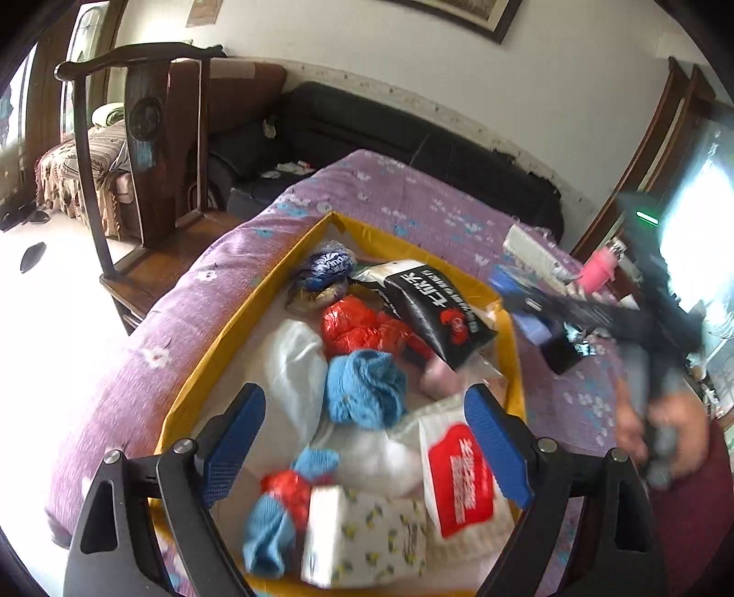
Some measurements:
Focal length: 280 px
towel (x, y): (364, 390)
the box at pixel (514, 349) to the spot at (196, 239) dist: 74 centimetres.
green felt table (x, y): Green felt table not visible.
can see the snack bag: Yes.
